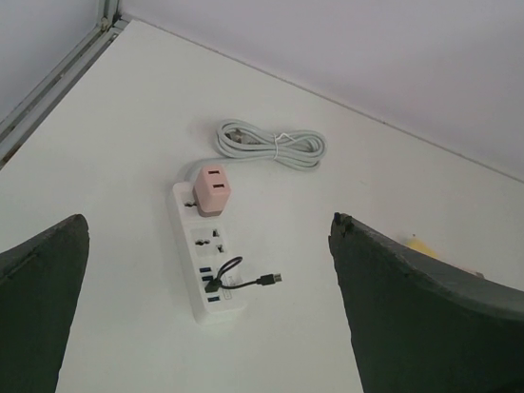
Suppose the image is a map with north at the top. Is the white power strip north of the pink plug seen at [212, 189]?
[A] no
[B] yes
A
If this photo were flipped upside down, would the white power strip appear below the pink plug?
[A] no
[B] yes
A
